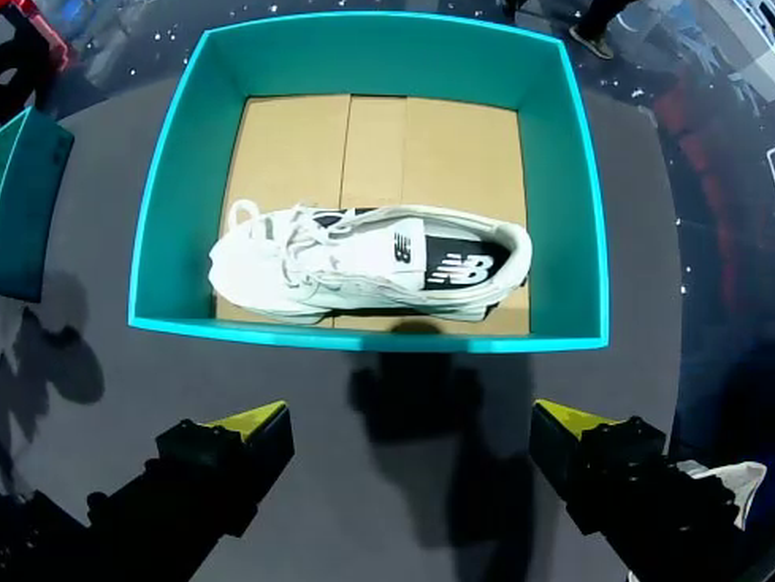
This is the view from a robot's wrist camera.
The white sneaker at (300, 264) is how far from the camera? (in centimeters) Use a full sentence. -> The camera is separated from the white sneaker at (300, 264) by 25.6 cm.
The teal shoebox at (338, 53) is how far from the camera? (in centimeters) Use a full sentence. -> The camera is separated from the teal shoebox at (338, 53) by 28.7 cm.
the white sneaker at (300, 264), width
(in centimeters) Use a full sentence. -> From the image, the width of the white sneaker at (300, 264) is estimated at 7.5 cm.
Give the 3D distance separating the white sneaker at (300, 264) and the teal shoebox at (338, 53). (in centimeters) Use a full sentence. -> A string stretched from the white sneaker at (300, 264) to the teal shoebox at (338, 53) would measure 23.2 cm.
